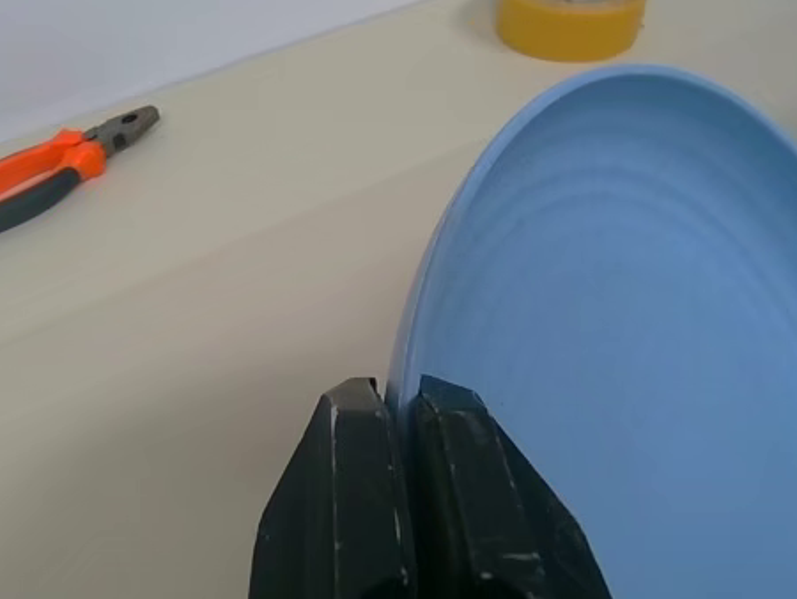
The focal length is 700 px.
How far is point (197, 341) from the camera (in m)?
0.330
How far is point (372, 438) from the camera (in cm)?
7.7
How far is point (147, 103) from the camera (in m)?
0.469
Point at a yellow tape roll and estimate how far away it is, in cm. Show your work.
Location: (574, 4)
Edge pixels: (498, 1), (643, 11)
Size in pixels = √((643 − 498)² + (11 − 1)²) = 145 px
Actual size ≈ 9.7 cm
Distance = focal length × actual size / size in pixels = 700 × 9.7 / 145 = 46.8 cm
